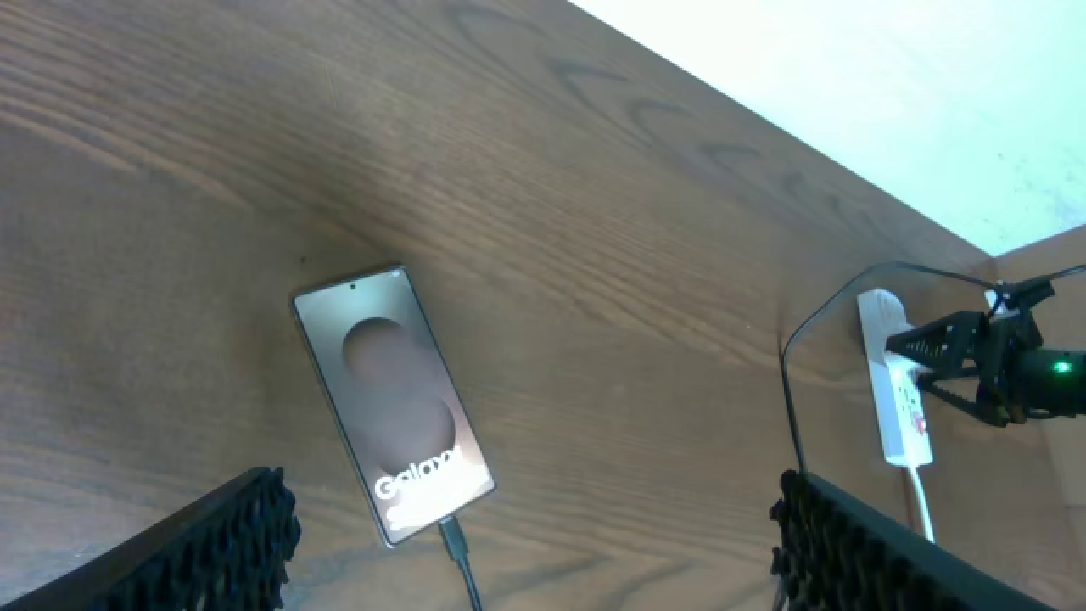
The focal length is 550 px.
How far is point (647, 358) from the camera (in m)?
0.472
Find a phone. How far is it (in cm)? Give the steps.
Location: (394, 399)
Edges: (344, 281), (442, 518)
Size in the image = √((442 − 344)² + (518 − 281)²) = 256 px
Physical size ≈ 15.9 cm
Distance from the camera = focal length × physical size ÷ size in the image = 550 × 15.9 ÷ 256 = 34.2 cm
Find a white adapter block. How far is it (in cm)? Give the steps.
Location: (900, 408)
Edges: (883, 289), (913, 465)
Size in the image = √((913 − 883)² + (465 − 289)²) = 179 px
Physical size ≈ 20.4 cm
Distance from the camera = focal length × physical size ÷ size in the image = 550 × 20.4 ÷ 179 = 62.7 cm
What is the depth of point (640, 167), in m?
0.549
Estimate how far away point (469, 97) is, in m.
0.466
